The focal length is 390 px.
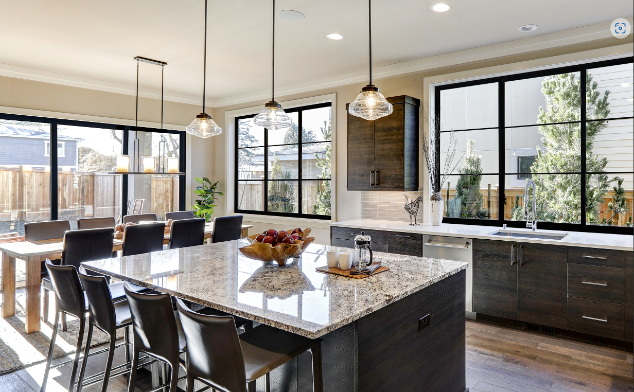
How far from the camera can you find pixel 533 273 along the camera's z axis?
3.36m

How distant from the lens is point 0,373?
2.71m

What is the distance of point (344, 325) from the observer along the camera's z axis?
1476mm

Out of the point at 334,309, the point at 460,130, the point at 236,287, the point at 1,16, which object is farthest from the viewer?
the point at 460,130

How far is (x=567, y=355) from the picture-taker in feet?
9.80

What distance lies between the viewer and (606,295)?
3051 millimetres

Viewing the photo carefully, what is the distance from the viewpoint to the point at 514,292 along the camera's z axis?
11.4ft

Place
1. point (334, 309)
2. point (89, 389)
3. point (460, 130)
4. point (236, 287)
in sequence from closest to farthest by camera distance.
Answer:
1. point (334, 309)
2. point (236, 287)
3. point (89, 389)
4. point (460, 130)

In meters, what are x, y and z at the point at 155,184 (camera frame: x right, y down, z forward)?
(-2.60, -0.19, 6.32)

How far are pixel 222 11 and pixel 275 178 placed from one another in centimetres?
323

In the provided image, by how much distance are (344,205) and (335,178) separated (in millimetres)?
387

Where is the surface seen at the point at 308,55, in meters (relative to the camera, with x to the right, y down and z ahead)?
(-0.10, -1.57, 4.42)

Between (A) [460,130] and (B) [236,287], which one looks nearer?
(B) [236,287]

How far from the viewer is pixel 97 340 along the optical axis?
328 cm

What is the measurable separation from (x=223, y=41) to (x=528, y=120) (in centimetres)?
320

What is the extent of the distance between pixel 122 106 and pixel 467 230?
5.05 meters

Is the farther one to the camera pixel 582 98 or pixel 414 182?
pixel 414 182

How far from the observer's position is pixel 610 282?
3.03 meters

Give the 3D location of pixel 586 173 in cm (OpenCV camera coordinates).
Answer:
(253, -21, 368)

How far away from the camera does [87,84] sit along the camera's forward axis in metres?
5.42

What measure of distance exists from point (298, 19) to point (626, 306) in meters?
3.47

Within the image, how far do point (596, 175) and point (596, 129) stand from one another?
42cm

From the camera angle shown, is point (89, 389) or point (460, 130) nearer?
point (89, 389)
